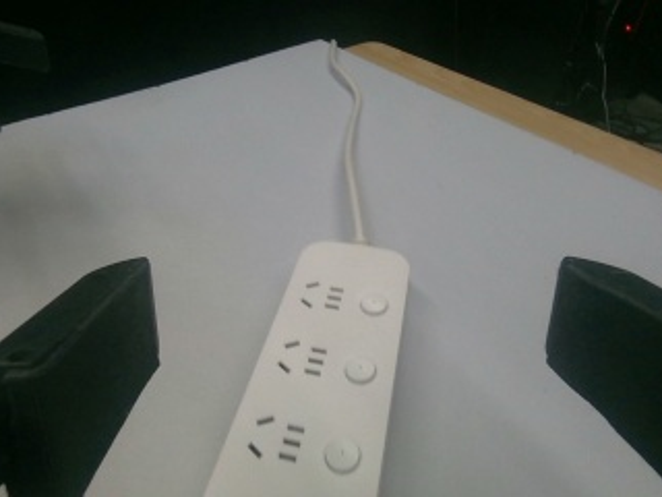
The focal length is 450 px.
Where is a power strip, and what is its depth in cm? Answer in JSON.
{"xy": [303, 450], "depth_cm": 18.9}
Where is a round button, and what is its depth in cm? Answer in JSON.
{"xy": [342, 450], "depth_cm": 18.7}
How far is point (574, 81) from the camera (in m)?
1.700
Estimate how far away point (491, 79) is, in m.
1.738
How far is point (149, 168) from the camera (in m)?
0.413
